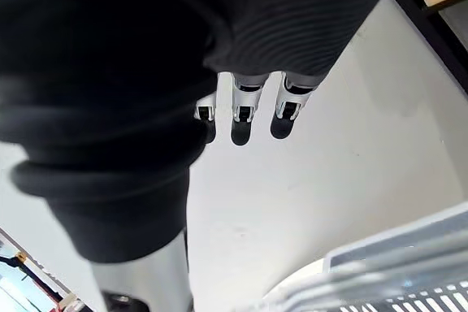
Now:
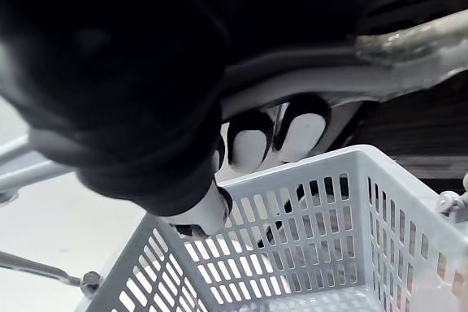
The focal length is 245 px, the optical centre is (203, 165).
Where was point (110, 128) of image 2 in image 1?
on the gripper
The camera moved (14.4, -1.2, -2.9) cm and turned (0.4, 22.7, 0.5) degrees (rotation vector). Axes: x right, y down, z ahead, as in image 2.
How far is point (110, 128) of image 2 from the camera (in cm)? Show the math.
Match in image 1: it moves with the camera, so can't triangulate
Estimated depth ≈ 6.1 cm
